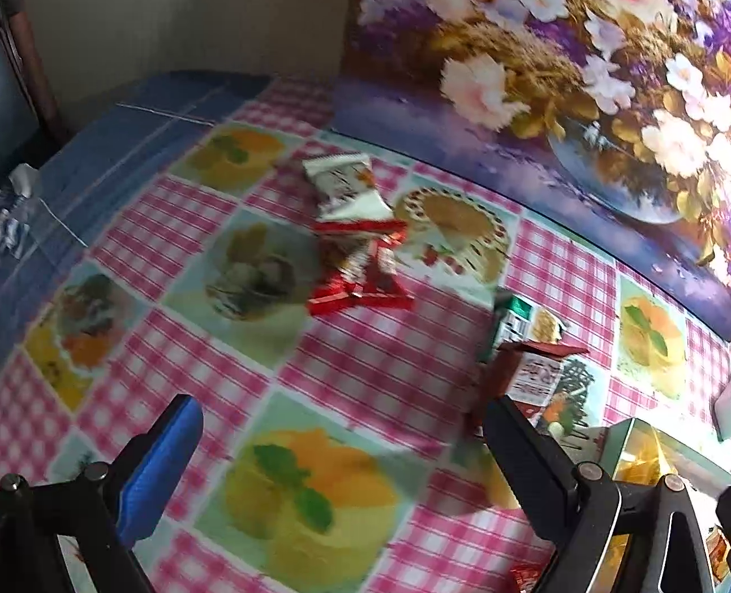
### How far off is pixel column 215, row 67 from whoever took this picture (inches)?
18.8

### How far from pixel column 215, row 67 is pixel column 355, row 56 (inches)?
13.6

### Work out how far pixel column 547, row 238 is from pixel column 112, row 250. In inches, please.
17.0

### Is the camera more than 19 inches away from pixel column 193, row 303? (yes/no)
no

